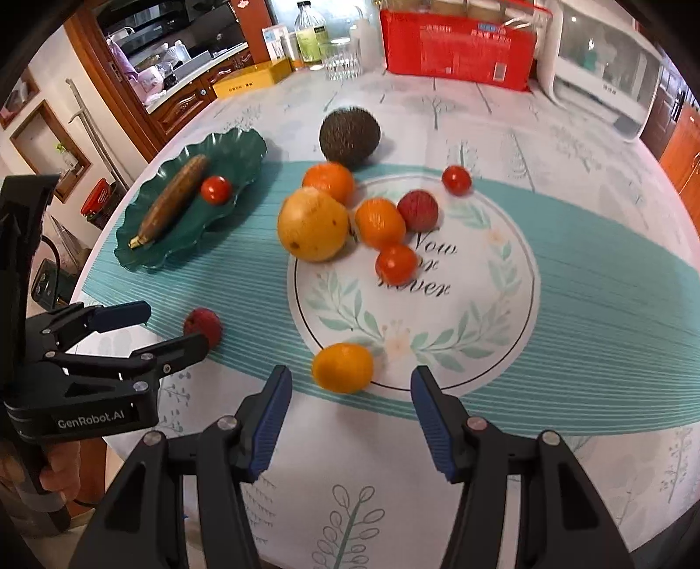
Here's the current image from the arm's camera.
To line the large yellow fruit seen at (312, 222) up horizontally with the red fruit seen at (419, 210) in the image, which way should it not slide, right or left? Answer in JSON. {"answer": "left"}
If the large yellow fruit seen at (312, 222) tows the red fruit seen at (419, 210) behind it, which way is the pair heading in the image, left or right? Answer in JSON. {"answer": "left"}
